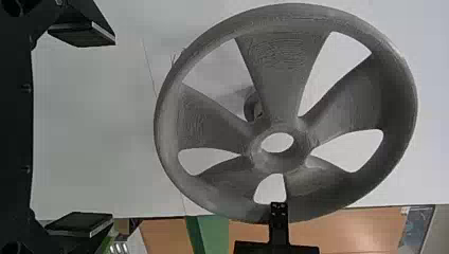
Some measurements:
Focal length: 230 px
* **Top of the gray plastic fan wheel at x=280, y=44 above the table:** 21.9 cm
